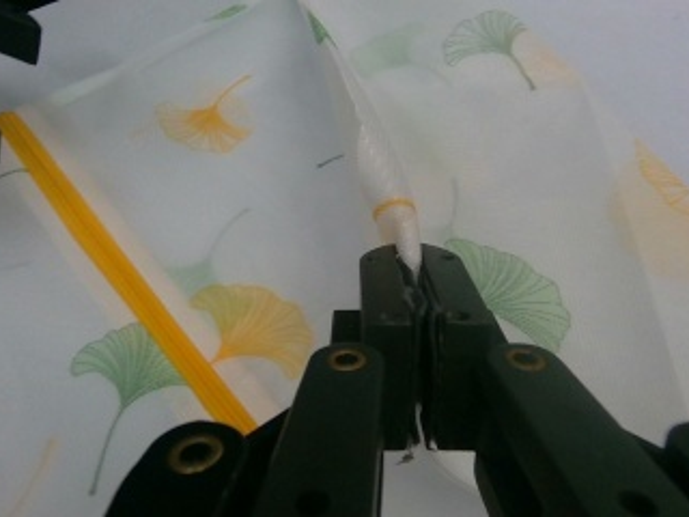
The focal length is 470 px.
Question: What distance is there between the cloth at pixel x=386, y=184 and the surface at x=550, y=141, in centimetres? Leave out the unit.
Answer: 13.0

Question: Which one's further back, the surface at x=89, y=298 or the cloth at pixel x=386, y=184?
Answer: surface at x=89, y=298

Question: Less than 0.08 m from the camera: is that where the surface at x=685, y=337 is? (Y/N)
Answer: N

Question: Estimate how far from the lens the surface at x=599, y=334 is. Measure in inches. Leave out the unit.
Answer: 6.9

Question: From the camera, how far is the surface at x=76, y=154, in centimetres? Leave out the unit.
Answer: 24.3

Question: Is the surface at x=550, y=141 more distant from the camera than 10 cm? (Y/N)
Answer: Y

